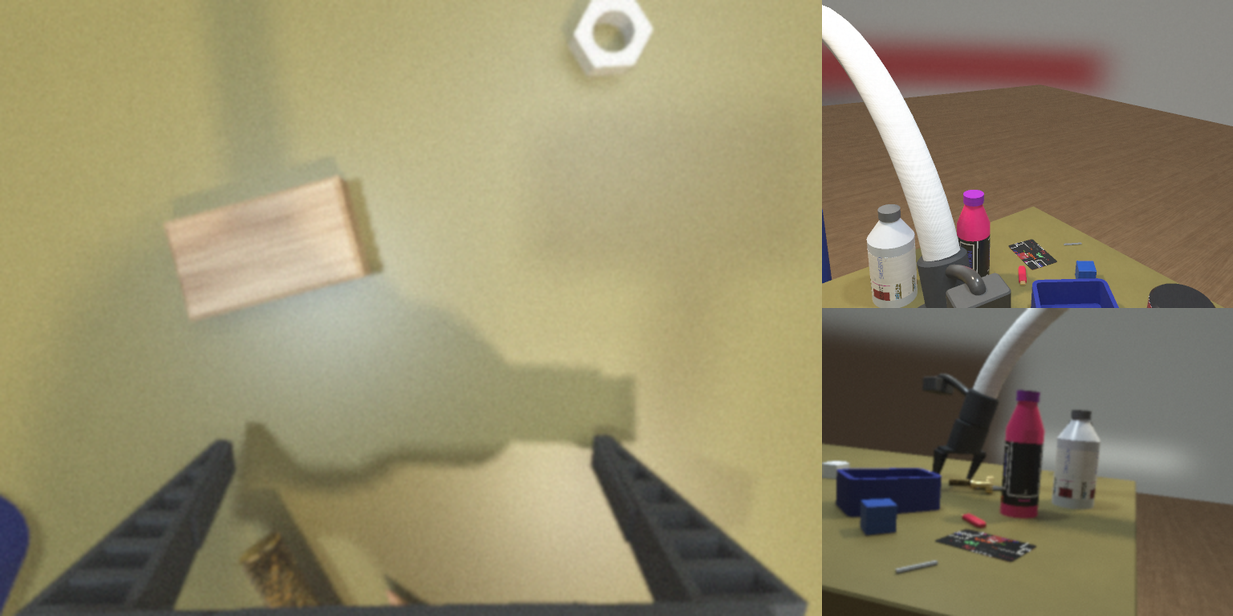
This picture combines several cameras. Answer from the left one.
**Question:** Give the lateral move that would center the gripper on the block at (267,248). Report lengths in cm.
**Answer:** 3.6 left

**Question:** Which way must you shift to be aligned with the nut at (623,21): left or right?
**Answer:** right

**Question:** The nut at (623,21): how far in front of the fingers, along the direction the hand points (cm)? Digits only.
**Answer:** 3.4

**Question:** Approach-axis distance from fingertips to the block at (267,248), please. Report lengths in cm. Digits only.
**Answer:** 1.3

